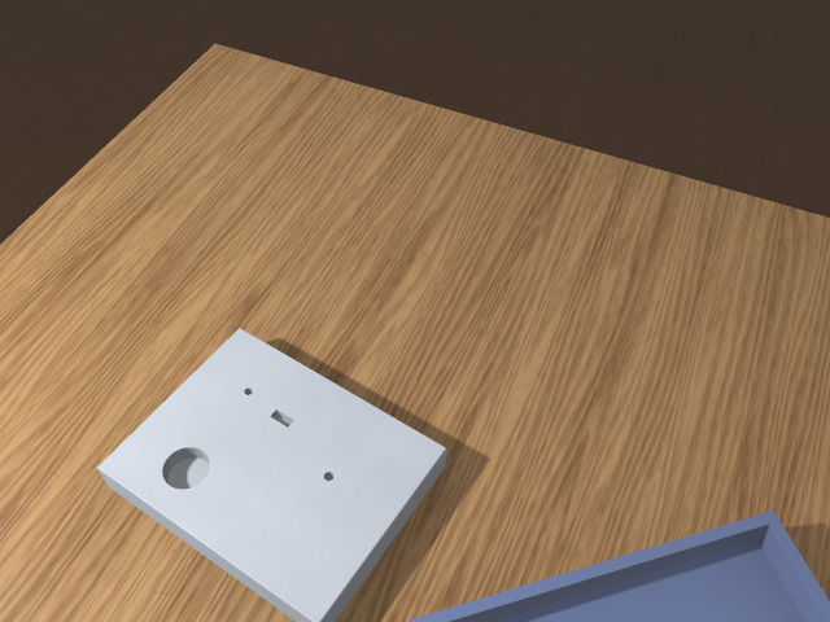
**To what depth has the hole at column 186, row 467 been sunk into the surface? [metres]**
0.01 m

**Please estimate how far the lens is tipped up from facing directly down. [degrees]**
39°

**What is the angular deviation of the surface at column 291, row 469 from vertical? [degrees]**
90°

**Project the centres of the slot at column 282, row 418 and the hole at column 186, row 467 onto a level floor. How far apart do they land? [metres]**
0.05 m

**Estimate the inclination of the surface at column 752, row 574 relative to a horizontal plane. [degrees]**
0°

